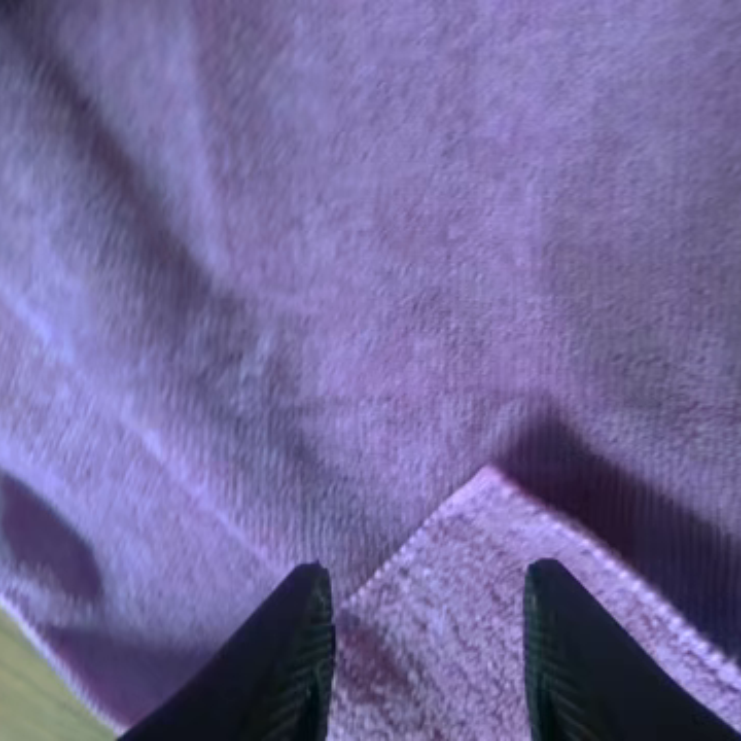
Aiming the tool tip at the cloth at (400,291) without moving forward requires 5 mm left and 24 mm up.
